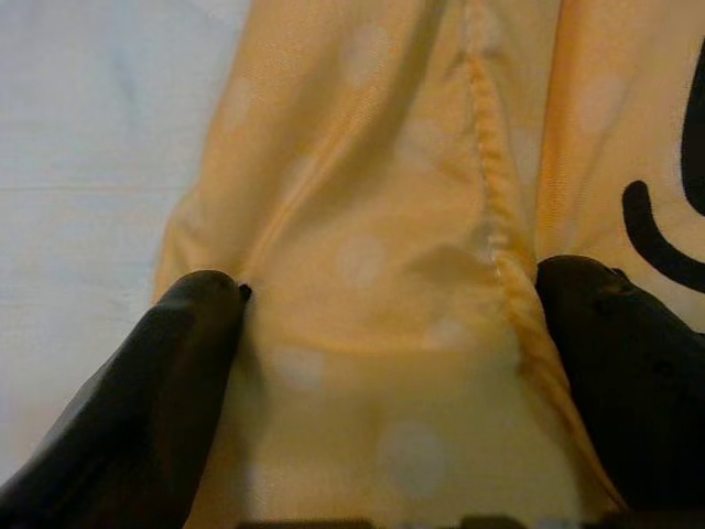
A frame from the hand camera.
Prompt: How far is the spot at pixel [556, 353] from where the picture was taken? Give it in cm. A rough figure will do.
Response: 8 centimeters

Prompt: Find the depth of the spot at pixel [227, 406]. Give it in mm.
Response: 89 millimeters

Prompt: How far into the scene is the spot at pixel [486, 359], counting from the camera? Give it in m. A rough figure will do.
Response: 0.09 meters

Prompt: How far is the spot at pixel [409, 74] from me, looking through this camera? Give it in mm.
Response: 97 millimeters

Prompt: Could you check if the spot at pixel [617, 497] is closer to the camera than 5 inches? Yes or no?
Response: yes

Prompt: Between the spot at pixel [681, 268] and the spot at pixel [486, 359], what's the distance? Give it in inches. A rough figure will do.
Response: 2 inches

